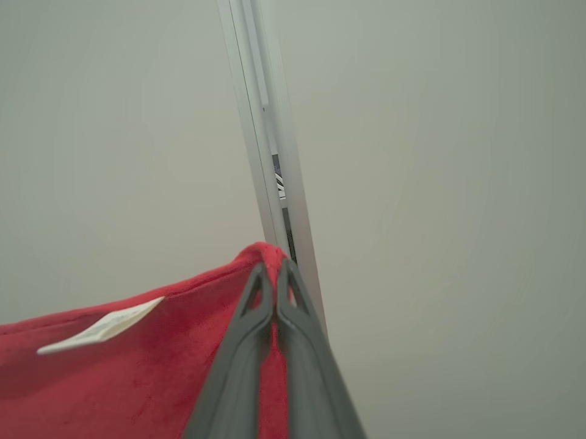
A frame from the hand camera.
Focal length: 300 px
By my estimate, the silvery metal post at [266, 153] is 48.8 centimeters from the camera.
The surface at [181, 114] has a depth from the camera of 50.1 centimeters.
Measured point to point, the surface at [448, 298] and the silvery metal post at [266, 153] are 36.2 centimeters apart.
The surface at [524, 343] is at a depth of 45.3 centimeters.
From the viewpoint of this photo, the surface at [431, 353] is 48.5 centimeters away.
The depth at the surface at [448, 298] is 46.8 centimeters.
